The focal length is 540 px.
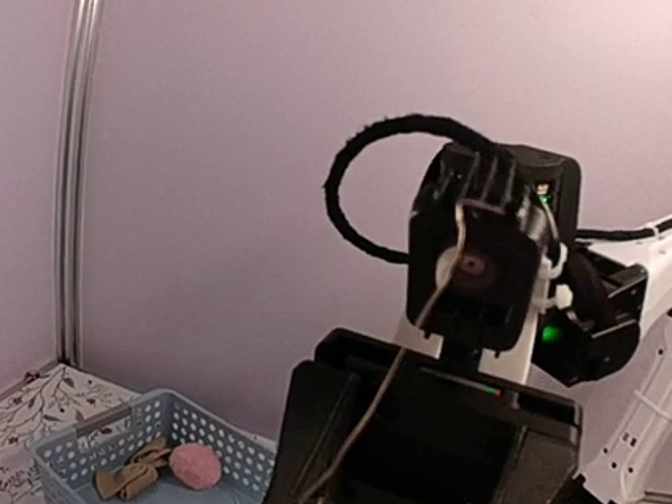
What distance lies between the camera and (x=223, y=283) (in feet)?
2.448

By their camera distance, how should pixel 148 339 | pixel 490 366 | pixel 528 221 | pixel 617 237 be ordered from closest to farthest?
pixel 528 221 → pixel 490 366 → pixel 617 237 → pixel 148 339

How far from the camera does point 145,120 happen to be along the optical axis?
2.351ft

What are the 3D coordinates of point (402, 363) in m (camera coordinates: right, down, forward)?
(0.024, 0.039, 0.189)

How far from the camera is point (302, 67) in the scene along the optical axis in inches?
25.76

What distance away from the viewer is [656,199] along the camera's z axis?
59.7cm

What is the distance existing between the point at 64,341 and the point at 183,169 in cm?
37.0

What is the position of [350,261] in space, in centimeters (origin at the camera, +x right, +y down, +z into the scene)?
(1.8, 1.2, 69.9)

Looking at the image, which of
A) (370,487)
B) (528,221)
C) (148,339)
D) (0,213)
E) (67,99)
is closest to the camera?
(528,221)

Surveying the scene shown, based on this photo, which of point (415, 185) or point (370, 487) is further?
point (415, 185)

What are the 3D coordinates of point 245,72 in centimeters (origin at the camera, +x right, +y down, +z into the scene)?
(-11.6, -23.3, 67.1)

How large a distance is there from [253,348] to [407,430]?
23.77 inches

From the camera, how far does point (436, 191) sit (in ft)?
0.461

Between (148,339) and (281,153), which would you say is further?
(148,339)

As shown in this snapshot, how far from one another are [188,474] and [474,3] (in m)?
0.647

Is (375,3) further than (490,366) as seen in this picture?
Yes

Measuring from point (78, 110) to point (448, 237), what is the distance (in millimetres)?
735

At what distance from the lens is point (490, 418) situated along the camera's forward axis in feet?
0.546

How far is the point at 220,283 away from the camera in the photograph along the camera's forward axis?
2.450 ft

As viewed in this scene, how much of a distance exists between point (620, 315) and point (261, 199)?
51.4 centimetres

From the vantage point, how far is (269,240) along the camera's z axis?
28.22 inches

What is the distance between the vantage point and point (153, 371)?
810 mm

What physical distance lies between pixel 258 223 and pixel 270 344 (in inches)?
6.77
